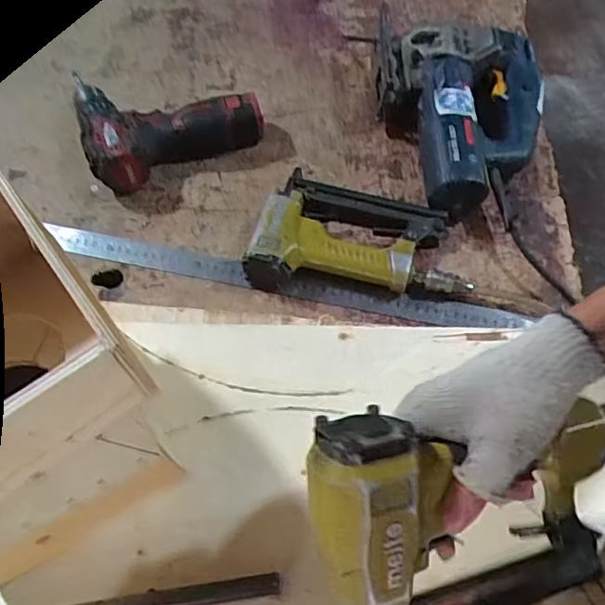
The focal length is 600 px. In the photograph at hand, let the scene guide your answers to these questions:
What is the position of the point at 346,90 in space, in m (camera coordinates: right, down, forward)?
(0.057, -0.274, 0.769)

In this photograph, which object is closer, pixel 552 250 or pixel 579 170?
pixel 552 250

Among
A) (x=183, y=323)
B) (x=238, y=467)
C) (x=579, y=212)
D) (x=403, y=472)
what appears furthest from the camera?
(x=579, y=212)

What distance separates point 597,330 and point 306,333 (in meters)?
0.279

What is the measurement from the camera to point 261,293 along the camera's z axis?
2.084 ft

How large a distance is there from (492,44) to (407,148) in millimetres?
150

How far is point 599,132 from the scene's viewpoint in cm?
165.3

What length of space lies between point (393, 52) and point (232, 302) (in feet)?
1.159

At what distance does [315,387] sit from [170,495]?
15.8 cm

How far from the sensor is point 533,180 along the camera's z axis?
2.242 feet

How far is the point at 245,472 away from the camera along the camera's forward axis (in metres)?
0.518

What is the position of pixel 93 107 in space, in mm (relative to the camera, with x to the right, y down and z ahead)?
(-249, -232, 708)

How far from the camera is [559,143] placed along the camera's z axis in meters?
1.638

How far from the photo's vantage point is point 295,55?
2.674 ft

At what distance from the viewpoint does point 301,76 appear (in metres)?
0.799

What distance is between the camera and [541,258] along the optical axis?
25.40 inches

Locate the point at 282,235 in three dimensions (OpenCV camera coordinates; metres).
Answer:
(-0.021, -0.070, 0.619)

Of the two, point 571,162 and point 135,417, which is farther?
point 571,162

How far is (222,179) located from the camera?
2.322ft

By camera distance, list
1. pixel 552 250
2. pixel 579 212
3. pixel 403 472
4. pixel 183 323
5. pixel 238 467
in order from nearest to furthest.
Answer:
1. pixel 403 472
2. pixel 238 467
3. pixel 183 323
4. pixel 552 250
5. pixel 579 212

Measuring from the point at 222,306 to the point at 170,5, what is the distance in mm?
515

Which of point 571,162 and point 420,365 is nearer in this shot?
point 420,365

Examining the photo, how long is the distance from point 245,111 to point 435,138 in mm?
222
